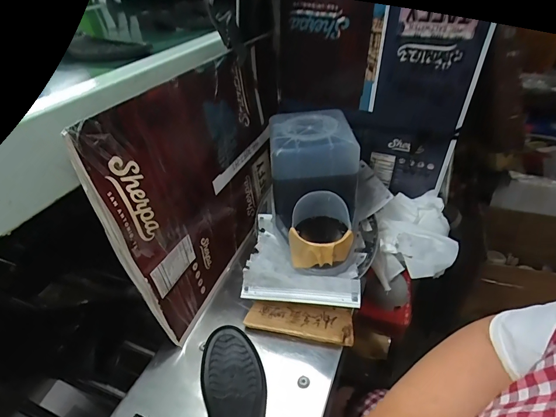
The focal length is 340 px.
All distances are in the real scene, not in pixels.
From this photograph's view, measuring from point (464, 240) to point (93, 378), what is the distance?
1.190 meters

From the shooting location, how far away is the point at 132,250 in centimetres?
39.6

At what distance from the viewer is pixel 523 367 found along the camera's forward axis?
28.3 cm

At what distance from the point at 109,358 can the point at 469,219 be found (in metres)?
1.218

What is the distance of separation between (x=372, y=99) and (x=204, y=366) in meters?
0.496

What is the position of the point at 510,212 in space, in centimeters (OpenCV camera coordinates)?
(79.6, 1.3, 117.8)

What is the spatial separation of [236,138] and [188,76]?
14.8cm

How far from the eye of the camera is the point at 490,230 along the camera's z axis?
1.204 metres

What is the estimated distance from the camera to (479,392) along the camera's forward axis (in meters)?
0.297

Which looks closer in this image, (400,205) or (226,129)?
(226,129)

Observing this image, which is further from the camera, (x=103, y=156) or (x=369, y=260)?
(x=369, y=260)

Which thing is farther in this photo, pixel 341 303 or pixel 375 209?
pixel 375 209

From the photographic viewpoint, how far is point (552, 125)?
1784 mm

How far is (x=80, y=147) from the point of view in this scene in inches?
12.78

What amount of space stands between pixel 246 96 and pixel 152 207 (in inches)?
11.02

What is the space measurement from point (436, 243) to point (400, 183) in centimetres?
15.4

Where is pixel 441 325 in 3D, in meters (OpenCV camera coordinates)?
(0.509, 0.365, 1.074)

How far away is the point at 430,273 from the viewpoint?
0.554m

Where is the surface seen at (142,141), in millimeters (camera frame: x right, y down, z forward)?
(-153, -76, 389)

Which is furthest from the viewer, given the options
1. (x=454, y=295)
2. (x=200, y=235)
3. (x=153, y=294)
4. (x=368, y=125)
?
(x=454, y=295)

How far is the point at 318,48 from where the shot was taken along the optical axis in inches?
23.32

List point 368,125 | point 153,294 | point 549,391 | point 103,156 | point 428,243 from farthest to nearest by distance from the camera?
point 368,125
point 428,243
point 153,294
point 103,156
point 549,391

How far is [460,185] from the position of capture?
1.313 meters
